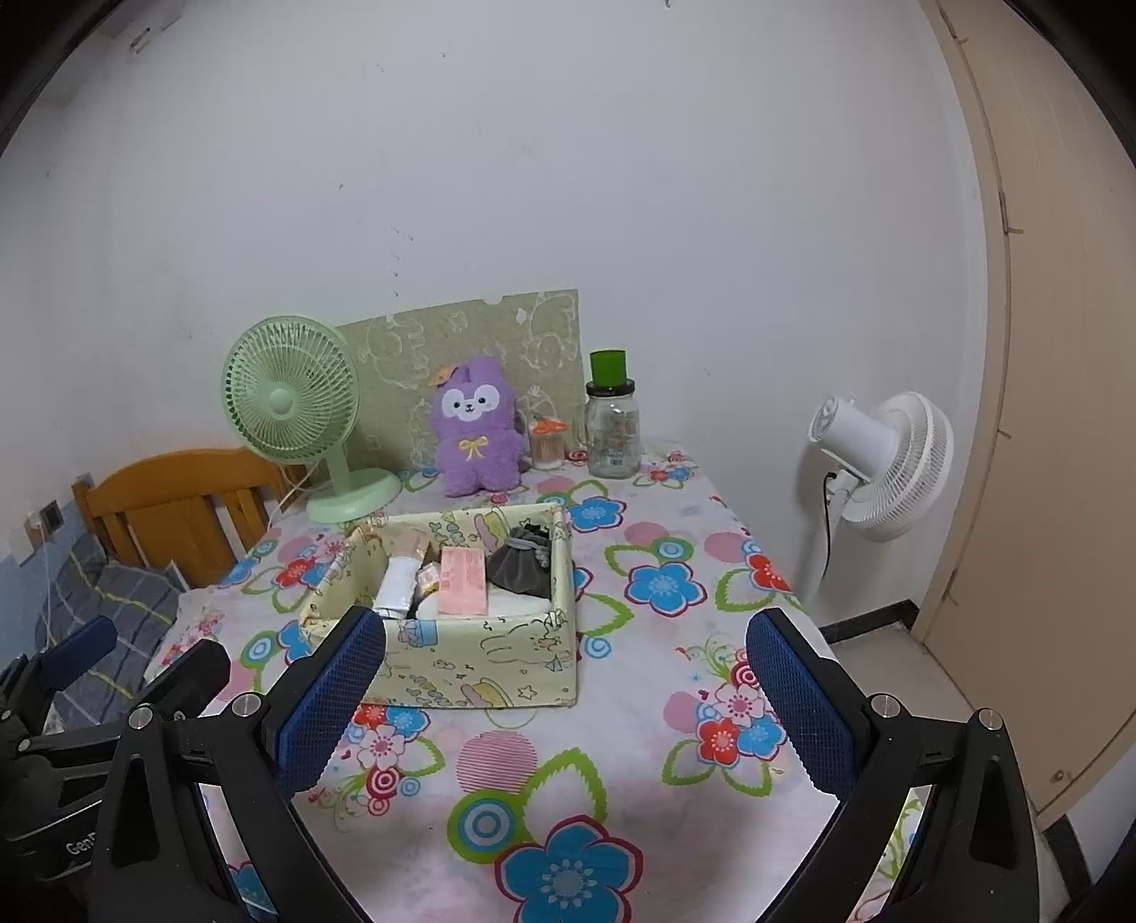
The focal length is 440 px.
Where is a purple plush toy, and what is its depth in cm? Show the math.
Position in the image: (475, 405)
Edge pixels: (434, 429), (513, 421)
Span in pixels = sqrt((513 - 434)^2 + (429 - 421)^2) = 79 px
Real span ≈ 12.5 cm
Distance from the camera = focal length * real span / span in pixels = 440 * 12.5 / 79 = 69.6 cm
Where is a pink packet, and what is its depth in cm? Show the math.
Position in the image: (463, 565)
Edge pixels: (439, 580), (485, 580)
Span in pixels = 485 - 439 = 46 px
Real span ≈ 3.8 cm
Distance from the camera = focal length * real span / span in pixels = 440 * 3.8 / 46 = 36.3 cm
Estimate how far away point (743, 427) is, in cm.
78.5
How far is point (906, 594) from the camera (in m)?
1.067
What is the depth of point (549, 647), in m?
0.267
